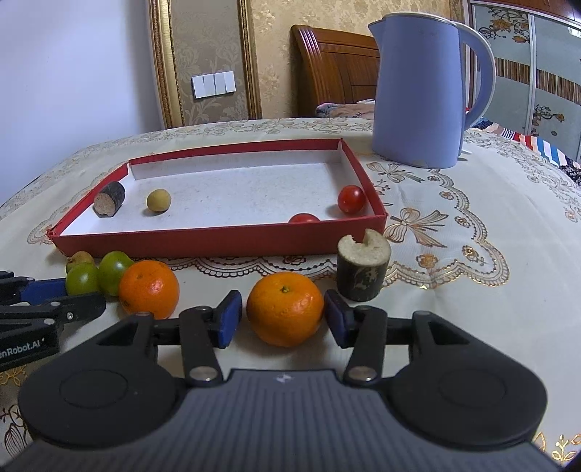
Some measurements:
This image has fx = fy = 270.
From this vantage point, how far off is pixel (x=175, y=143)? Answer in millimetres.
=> Approximately 516 mm.
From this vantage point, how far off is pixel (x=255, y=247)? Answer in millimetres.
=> Approximately 203 mm.
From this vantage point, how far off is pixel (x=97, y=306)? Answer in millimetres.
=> Approximately 155 mm.
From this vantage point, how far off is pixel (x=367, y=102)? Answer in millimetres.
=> Approximately 1229 mm.
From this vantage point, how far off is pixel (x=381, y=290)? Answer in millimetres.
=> Approximately 174 mm.
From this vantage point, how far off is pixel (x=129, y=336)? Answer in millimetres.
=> Approximately 76 mm.
